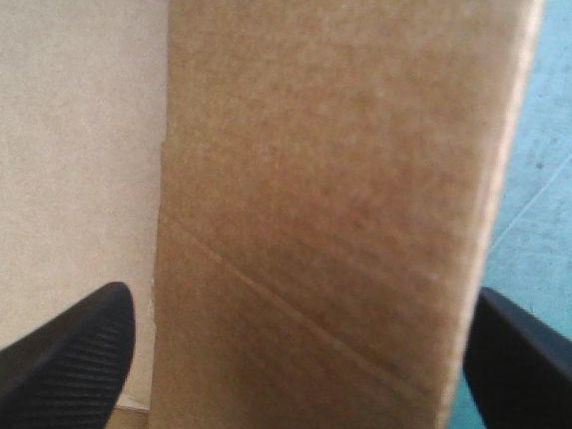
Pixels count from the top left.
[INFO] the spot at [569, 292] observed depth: 18 cm
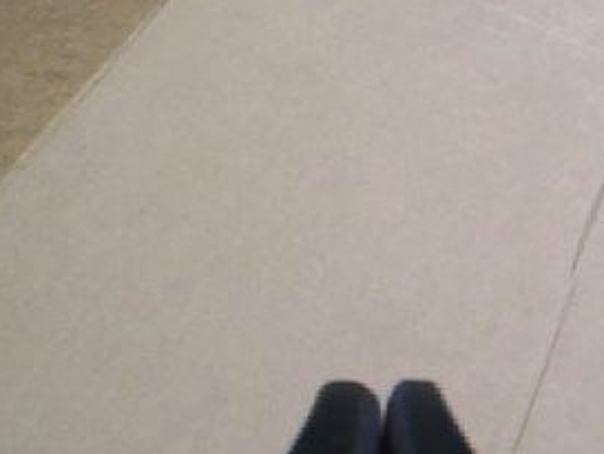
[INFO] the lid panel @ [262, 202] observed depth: 38 cm
